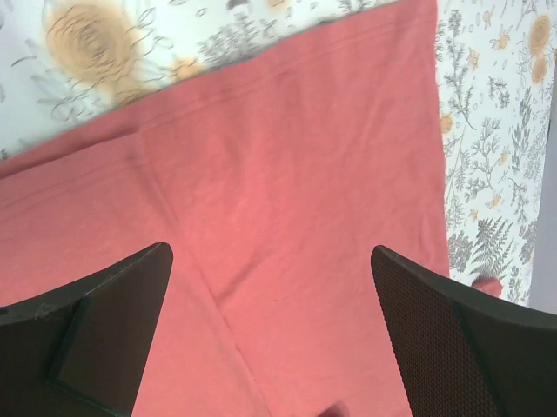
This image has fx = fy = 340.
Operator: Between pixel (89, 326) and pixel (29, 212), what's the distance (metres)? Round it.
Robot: 0.15 metres
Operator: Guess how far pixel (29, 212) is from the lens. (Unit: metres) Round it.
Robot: 0.20 metres
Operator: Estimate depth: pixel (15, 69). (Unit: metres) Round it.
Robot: 0.18 metres
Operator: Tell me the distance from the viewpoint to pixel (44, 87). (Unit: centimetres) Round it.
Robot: 18 centimetres
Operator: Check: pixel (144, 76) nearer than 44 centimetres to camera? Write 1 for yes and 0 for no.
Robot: 1
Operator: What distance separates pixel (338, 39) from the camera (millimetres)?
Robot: 259 millimetres
